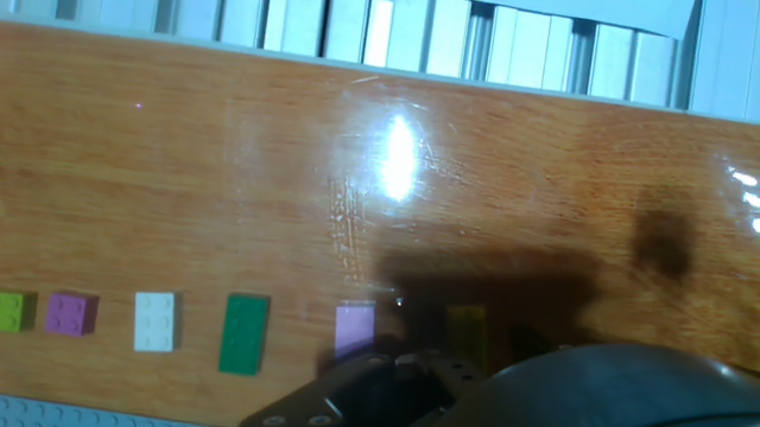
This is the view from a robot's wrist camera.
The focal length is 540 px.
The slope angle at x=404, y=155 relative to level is 0°.
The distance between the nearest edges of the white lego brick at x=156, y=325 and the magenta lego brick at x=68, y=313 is 2.1 cm.
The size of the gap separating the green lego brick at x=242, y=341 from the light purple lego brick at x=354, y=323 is 2.9 cm.
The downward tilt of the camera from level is 88°.
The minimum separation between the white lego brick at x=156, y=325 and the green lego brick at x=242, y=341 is 1.9 cm.
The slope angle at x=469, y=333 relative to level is 1°.
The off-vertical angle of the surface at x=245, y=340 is 89°.
